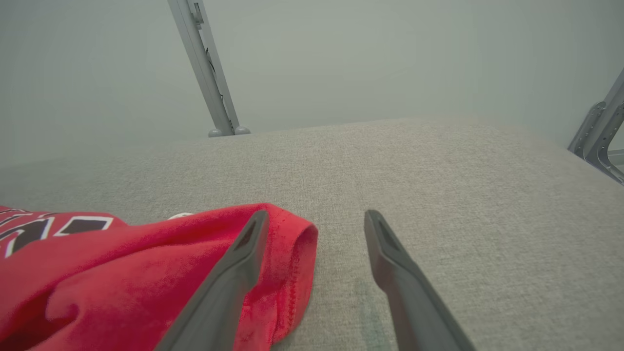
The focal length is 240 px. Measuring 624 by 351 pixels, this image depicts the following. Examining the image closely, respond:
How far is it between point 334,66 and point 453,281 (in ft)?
1.73

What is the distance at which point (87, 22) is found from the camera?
1.542 ft

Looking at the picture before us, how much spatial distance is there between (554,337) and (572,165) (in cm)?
18.4

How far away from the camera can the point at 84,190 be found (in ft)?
0.74

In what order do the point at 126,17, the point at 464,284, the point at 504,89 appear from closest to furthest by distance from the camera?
1. the point at 464,284
2. the point at 126,17
3. the point at 504,89

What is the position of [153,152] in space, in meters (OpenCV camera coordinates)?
(-0.186, -0.049, 0.279)

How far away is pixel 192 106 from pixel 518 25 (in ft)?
2.47

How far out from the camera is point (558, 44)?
501 mm

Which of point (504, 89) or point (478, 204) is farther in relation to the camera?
point (504, 89)

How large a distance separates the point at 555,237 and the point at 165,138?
0.75 m

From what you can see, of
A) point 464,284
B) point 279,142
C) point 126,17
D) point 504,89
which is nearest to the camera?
point 464,284

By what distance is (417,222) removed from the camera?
0.16 meters

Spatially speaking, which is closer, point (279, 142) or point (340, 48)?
point (279, 142)

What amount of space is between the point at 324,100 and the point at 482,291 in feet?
1.77

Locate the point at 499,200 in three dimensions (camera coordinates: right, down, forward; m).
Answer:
(0.142, 0.004, 0.177)

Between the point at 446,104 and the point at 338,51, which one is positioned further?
the point at 446,104

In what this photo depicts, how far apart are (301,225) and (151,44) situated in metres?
0.61

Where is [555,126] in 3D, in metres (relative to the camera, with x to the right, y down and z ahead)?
(0.663, -0.186, 0.623)

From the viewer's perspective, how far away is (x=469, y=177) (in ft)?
0.66

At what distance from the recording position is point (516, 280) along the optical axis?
129 millimetres

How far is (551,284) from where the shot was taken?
126mm

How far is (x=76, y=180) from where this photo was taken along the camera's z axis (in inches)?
9.59

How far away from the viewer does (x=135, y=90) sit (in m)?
0.56
